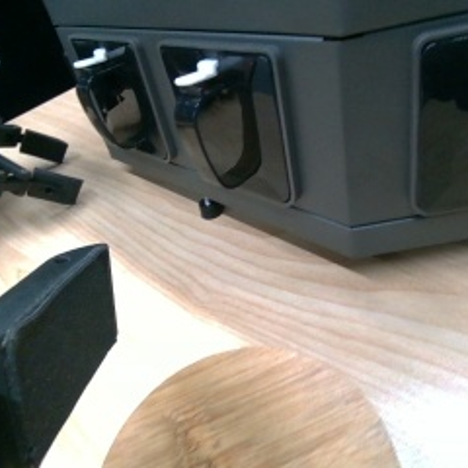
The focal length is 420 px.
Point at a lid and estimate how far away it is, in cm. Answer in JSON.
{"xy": [254, 410], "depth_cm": 10.1}
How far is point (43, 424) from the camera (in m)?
0.07
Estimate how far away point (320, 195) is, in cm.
21.1
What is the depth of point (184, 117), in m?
0.20
